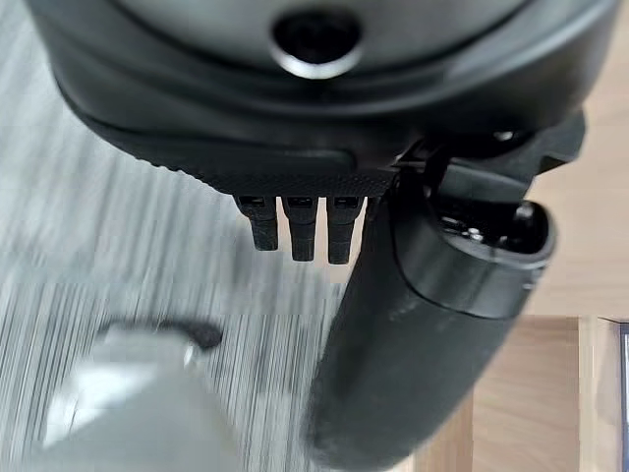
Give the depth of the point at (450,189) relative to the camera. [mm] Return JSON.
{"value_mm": 61}
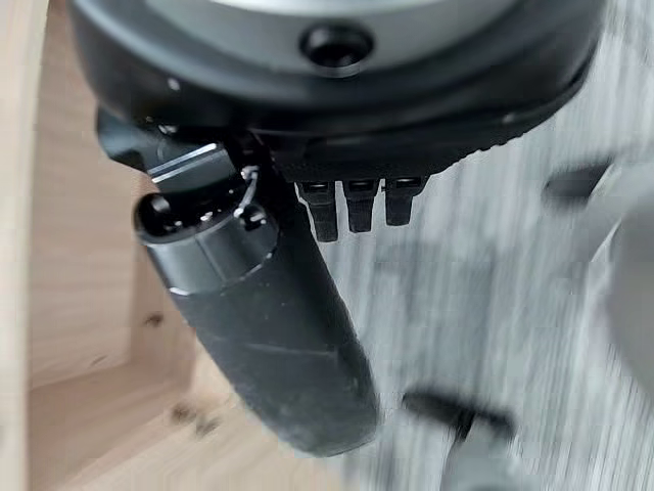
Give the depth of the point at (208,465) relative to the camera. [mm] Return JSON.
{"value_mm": 520}
